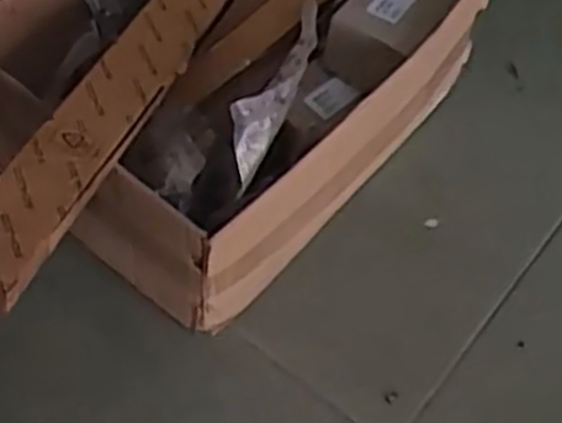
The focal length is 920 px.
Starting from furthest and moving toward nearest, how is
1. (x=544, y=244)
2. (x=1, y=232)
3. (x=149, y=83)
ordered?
(x=544, y=244)
(x=149, y=83)
(x=1, y=232)

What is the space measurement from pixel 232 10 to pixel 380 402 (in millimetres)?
401

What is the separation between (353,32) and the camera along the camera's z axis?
2.873 ft

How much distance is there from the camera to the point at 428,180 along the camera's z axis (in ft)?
3.226

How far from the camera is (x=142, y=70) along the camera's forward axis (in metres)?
0.788

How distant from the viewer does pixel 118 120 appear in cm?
74.2

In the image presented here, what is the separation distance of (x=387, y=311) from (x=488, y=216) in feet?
0.502

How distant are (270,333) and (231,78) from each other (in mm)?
248

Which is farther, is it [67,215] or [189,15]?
[189,15]

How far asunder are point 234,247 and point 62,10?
0.336m

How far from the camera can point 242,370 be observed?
86.1 cm

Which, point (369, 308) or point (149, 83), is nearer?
point (149, 83)

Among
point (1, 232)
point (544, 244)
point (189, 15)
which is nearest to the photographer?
point (1, 232)

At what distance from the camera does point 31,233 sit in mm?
625

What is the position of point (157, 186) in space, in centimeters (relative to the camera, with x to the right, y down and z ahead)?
(-10.0, -2.0, 74.2)

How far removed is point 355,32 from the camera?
87.5 cm

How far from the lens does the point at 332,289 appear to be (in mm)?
907

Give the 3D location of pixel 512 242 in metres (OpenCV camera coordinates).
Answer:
(0.224, 0.031, 0.959)

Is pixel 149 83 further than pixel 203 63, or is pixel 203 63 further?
pixel 203 63

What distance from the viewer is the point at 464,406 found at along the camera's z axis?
0.872 m

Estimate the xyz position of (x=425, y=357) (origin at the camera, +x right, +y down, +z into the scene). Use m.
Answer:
(0.132, 0.135, 0.887)

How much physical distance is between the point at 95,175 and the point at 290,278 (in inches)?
10.77

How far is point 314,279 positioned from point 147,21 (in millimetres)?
294
